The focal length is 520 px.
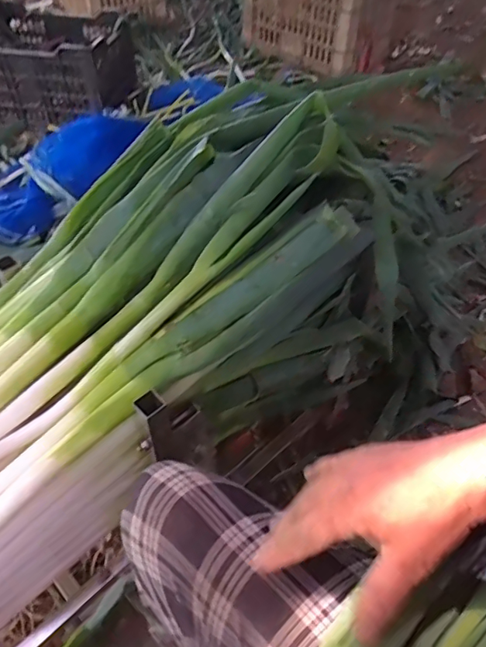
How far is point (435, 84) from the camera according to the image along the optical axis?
1728 millimetres

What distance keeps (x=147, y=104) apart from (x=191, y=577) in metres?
1.477

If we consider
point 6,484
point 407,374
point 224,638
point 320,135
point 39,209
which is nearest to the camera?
point 224,638

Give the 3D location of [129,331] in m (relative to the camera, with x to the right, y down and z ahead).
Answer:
(-0.122, 0.009, 0.559)

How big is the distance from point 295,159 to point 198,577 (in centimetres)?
42.1

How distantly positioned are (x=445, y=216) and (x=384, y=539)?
1258mm

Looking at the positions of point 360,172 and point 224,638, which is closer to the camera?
point 224,638

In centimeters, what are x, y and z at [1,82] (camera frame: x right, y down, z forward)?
(-69.5, -69.3, 154.3)

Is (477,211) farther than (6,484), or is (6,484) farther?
(477,211)

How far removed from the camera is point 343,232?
21.88 inches

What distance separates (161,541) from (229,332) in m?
0.243

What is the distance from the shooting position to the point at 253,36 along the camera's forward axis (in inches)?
79.04

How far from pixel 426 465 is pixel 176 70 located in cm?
185.0

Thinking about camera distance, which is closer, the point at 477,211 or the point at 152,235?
the point at 152,235

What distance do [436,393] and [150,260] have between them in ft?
2.221

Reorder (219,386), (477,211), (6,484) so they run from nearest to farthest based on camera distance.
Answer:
(6,484), (219,386), (477,211)

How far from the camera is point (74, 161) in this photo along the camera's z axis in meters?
1.279

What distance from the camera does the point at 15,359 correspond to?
54.3 cm

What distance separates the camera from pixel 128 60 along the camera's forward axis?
1.656 m

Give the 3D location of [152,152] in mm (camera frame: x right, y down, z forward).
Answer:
(-108, -203, 630)

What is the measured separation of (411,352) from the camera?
38.89 inches

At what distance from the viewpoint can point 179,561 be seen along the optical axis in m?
0.373

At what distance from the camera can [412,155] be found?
1.550 m
